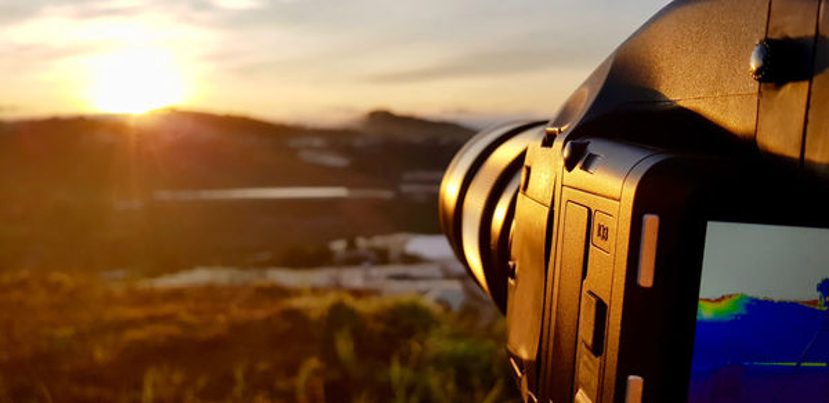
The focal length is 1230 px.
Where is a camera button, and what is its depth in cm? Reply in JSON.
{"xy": [593, 323], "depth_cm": 34.6}
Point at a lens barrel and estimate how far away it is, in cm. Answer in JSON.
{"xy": [487, 202], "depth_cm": 53.4}
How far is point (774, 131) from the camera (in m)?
0.336
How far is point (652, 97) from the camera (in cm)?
39.4
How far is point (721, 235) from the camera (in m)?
0.318
